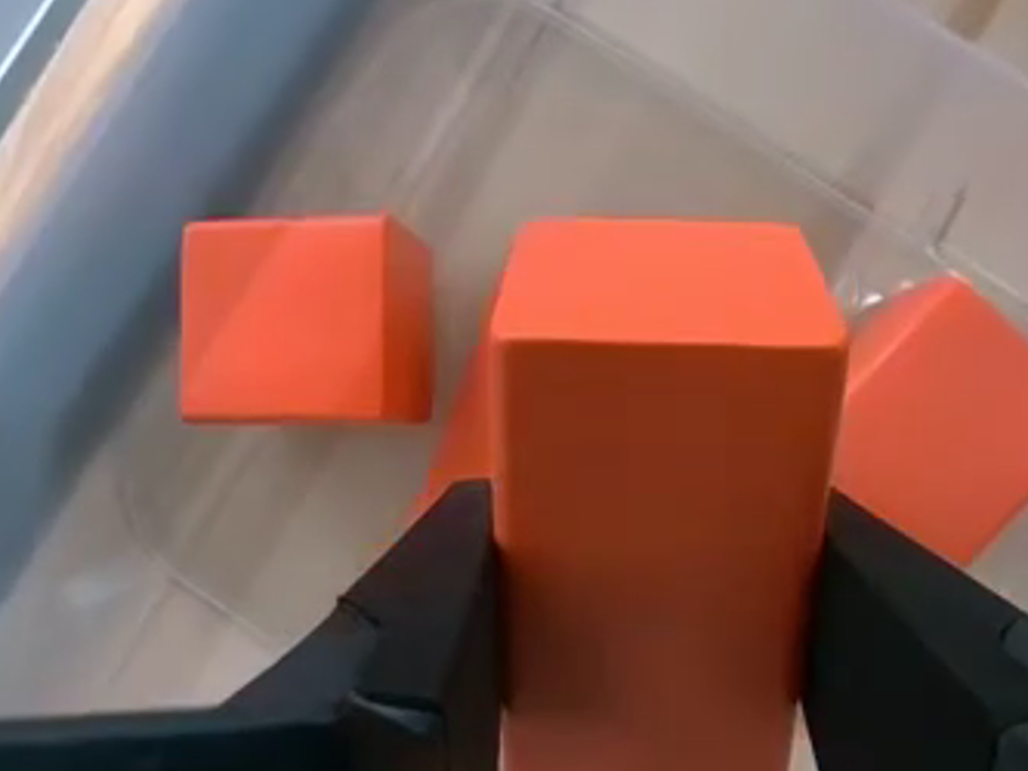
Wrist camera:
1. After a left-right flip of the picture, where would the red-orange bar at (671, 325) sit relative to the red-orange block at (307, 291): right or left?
left
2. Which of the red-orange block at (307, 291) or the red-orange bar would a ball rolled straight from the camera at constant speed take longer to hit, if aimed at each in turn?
the red-orange block
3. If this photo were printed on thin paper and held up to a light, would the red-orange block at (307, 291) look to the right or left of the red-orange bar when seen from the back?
right
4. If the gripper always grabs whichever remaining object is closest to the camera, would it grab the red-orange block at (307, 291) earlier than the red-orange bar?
no
